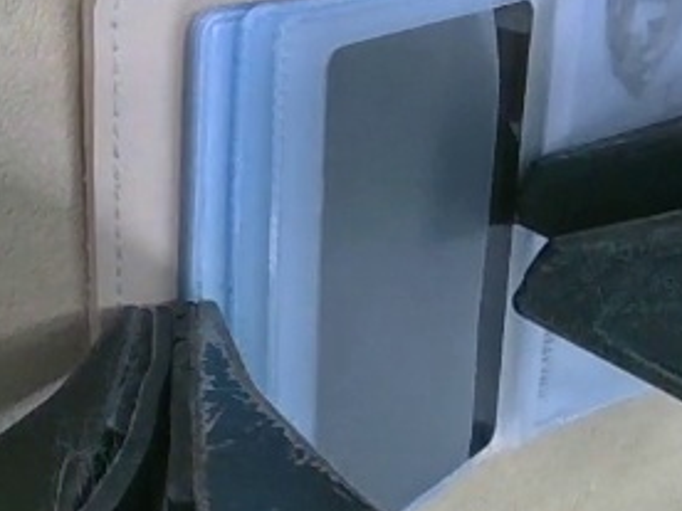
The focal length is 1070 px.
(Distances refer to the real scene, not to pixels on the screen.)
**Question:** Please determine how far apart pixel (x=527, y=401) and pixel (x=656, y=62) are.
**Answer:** 71 millimetres

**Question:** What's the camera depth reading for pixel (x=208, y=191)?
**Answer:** It's 149 millimetres away.

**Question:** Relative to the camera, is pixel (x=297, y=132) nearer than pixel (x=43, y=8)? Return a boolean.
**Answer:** false

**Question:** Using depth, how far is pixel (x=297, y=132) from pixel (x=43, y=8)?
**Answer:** Around 43 millimetres.

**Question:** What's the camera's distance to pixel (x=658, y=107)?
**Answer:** 210 millimetres, roughly.

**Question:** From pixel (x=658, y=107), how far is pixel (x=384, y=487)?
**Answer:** About 89 millimetres, straight-line.

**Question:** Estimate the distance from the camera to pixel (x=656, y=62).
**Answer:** Somewhere near 206 millimetres.

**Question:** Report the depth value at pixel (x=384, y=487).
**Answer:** It's roughly 195 millimetres from the lens.

